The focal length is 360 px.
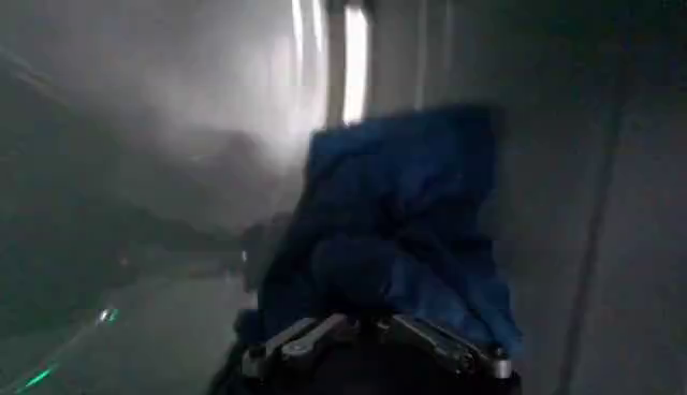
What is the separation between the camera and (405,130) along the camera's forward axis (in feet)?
0.60

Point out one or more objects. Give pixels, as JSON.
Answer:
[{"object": "clothes", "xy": [396, 227]}]
